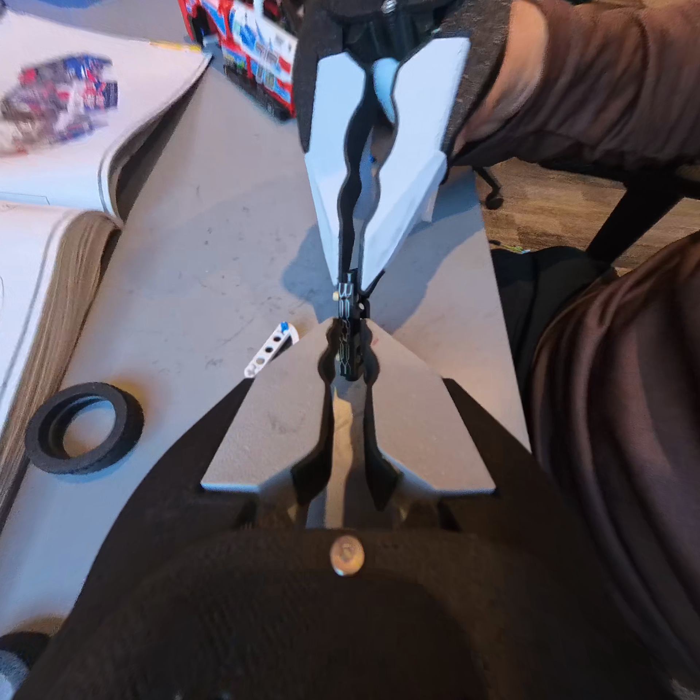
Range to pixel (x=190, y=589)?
0.046 m
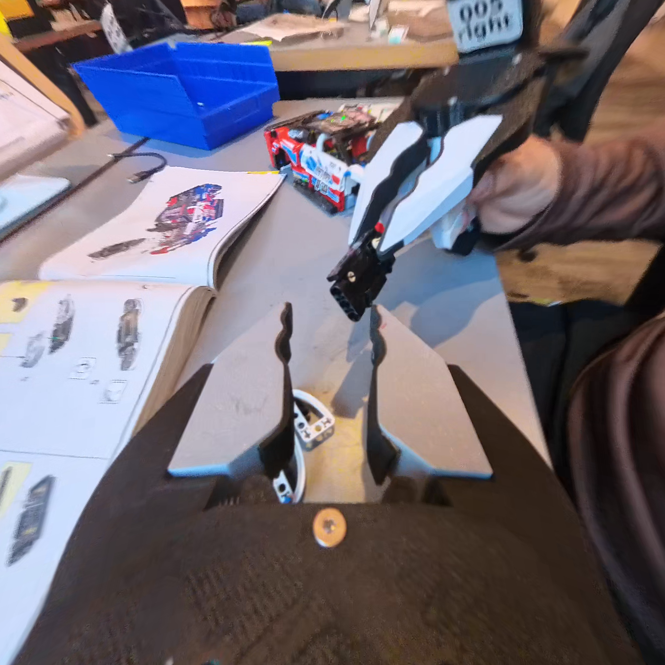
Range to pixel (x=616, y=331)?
0.306 m
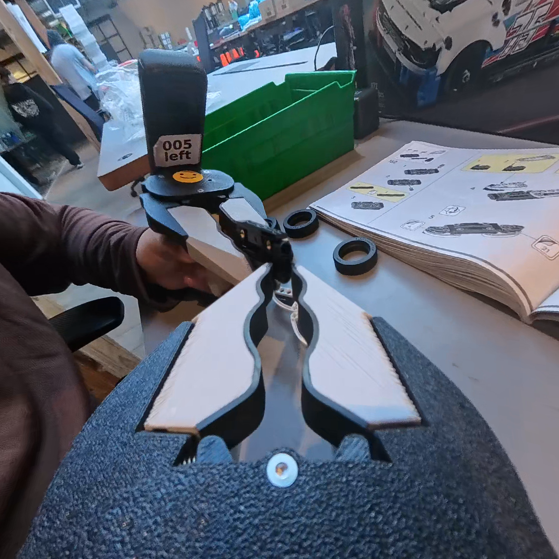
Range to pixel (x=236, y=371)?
0.075 m
